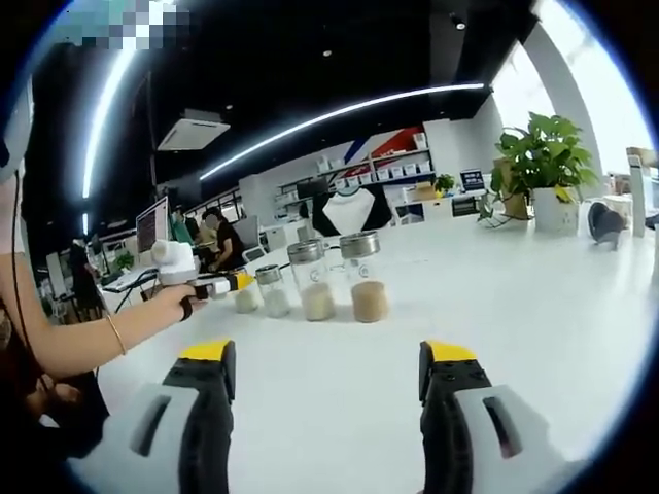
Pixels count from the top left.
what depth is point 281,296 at 36.8 cm
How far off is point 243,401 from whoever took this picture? 17.2 cm
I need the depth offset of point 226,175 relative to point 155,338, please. 485.7 cm
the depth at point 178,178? 170.8 cm
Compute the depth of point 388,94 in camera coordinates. 308.8 cm
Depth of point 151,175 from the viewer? 67.9 cm
